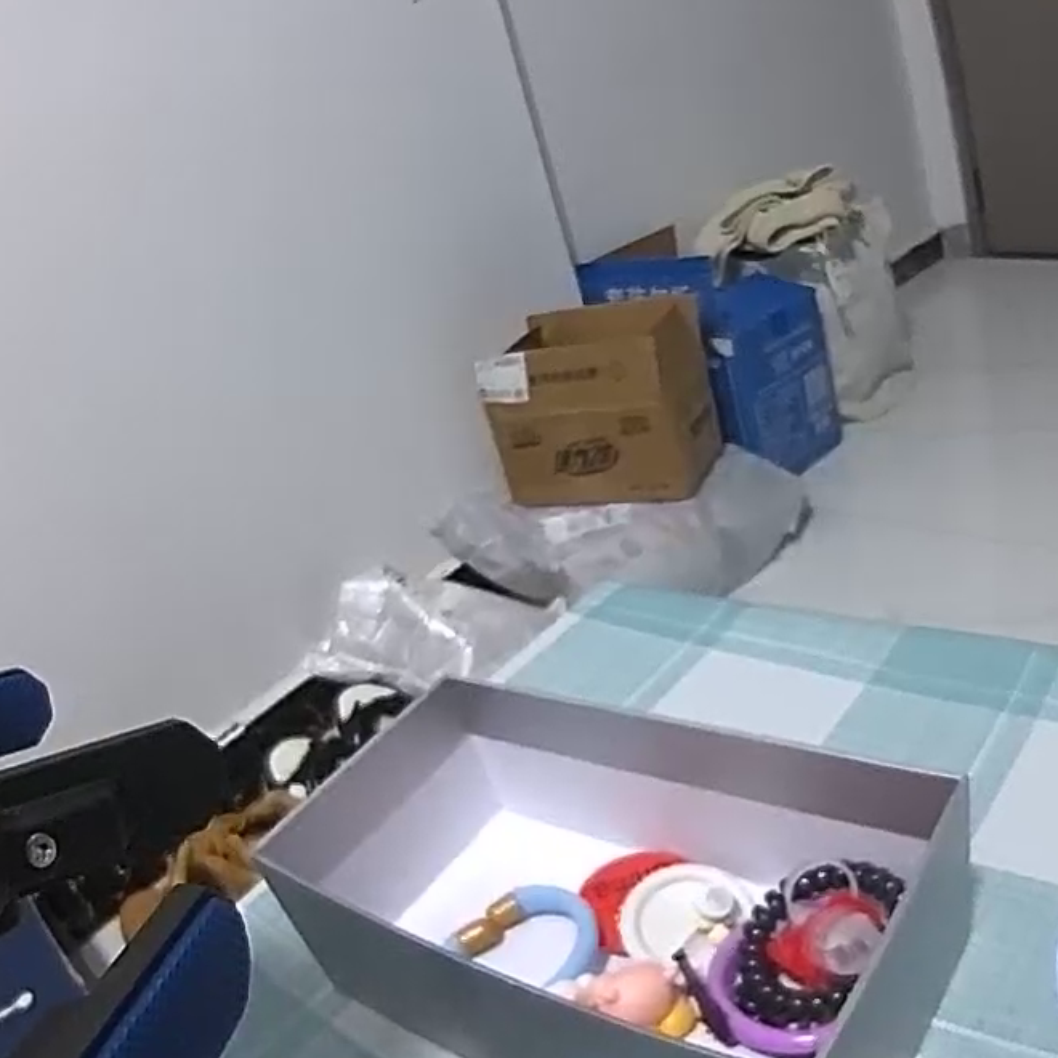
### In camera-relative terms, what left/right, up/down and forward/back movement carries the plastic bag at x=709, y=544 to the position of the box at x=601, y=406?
Left by 133mm; up by 171mm; back by 17mm

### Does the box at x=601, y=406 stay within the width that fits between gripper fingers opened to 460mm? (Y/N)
Y

